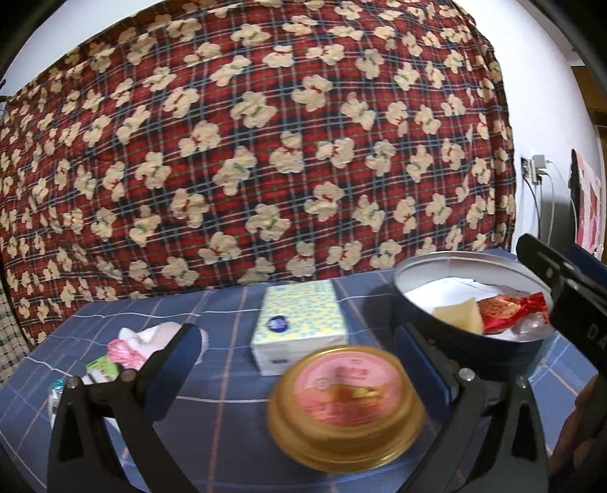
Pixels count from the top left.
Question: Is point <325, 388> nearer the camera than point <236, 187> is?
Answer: yes

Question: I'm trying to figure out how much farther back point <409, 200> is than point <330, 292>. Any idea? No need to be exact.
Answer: 0.16 m

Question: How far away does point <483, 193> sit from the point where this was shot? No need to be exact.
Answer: 0.46 m

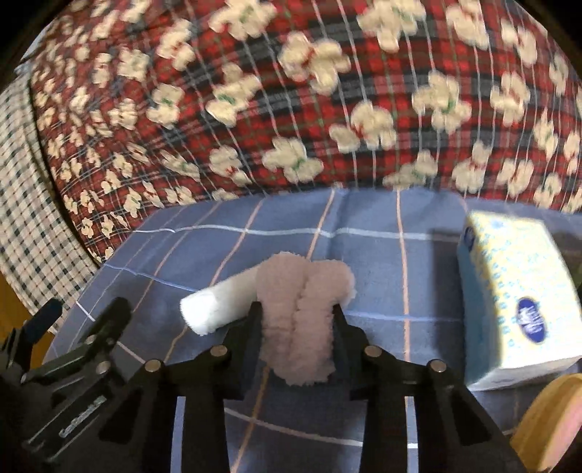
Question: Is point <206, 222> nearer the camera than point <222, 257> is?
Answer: no

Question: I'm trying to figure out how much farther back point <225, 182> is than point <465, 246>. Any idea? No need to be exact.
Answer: 0.19 m

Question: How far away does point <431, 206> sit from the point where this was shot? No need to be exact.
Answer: 0.23 m

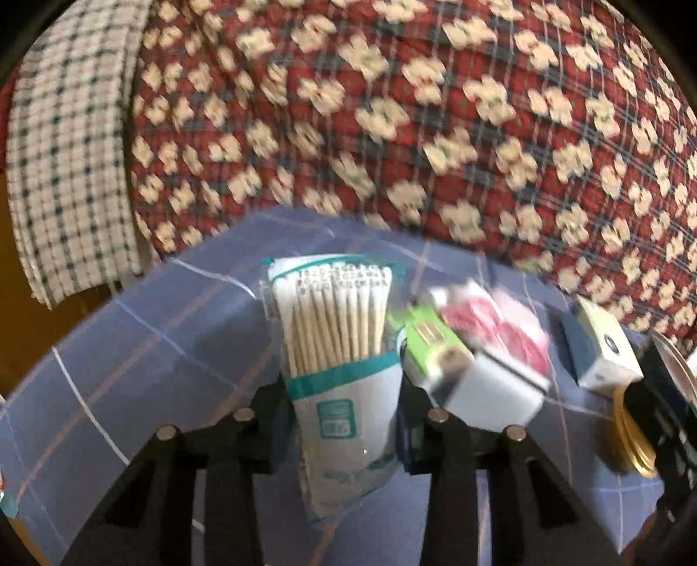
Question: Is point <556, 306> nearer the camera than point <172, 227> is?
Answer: yes

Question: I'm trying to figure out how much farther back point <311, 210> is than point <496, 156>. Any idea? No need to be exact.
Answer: 0.17 m

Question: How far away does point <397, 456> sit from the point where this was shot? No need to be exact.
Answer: 0.08 m

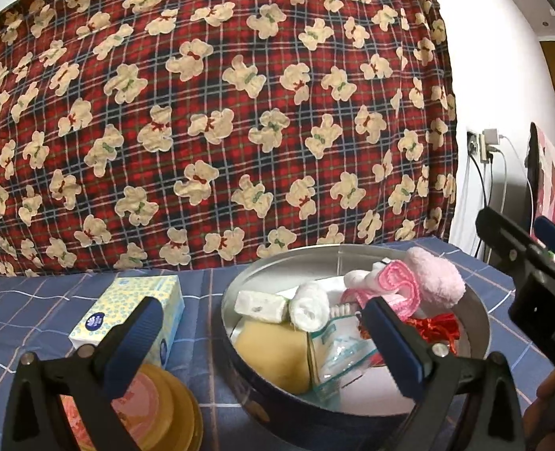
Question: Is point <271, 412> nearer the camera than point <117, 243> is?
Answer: yes

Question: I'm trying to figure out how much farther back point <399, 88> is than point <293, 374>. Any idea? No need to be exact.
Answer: 0.26 m

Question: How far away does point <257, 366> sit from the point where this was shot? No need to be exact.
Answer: 0.16 m

